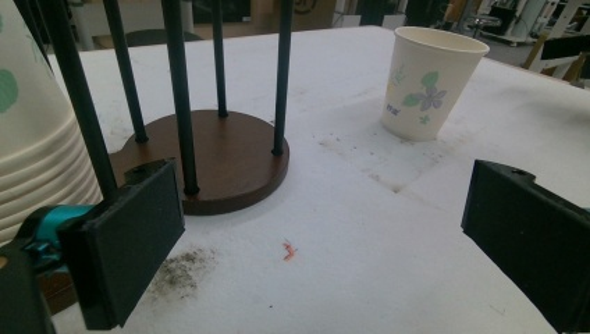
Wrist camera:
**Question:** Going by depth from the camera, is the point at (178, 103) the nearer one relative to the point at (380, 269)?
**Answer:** Yes.

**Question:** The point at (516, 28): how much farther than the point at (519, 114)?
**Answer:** 136.5 inches.

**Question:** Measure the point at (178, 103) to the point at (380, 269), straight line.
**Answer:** ~4.9 inches

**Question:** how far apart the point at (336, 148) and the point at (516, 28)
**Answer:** About 191.4 inches.

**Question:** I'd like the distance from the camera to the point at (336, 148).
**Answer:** Roughly 9.5 inches.

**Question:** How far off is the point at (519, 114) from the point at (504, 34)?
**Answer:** Best guess: 177.5 inches.

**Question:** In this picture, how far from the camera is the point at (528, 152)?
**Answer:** The point at (528, 152) sits about 10.8 inches away.

